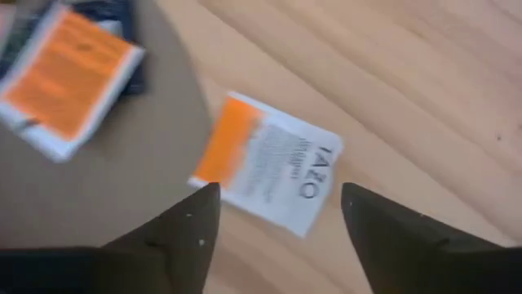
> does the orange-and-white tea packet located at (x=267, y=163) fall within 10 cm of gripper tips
Yes.
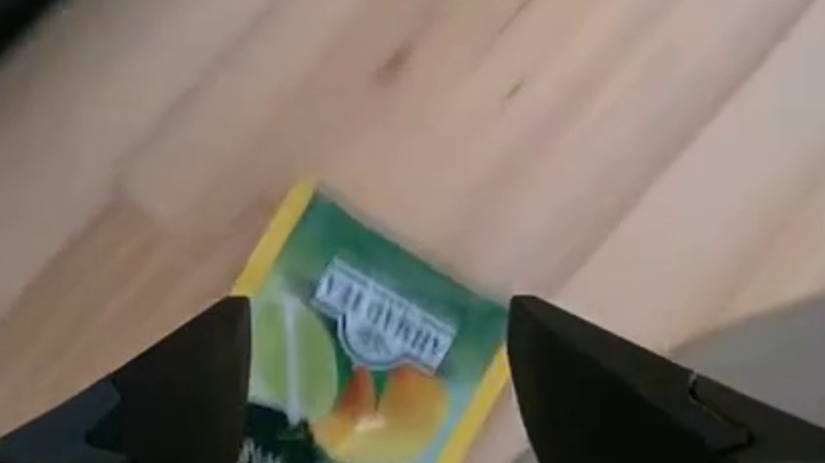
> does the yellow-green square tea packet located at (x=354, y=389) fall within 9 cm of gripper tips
Yes.
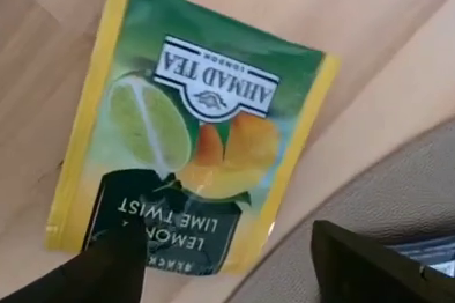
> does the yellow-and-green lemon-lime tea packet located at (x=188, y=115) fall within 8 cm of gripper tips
Yes.
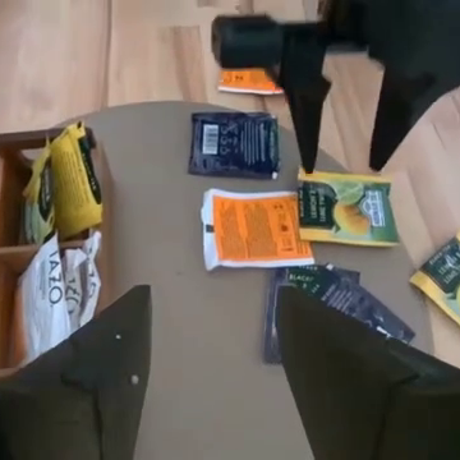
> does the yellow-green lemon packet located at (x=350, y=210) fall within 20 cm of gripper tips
No.
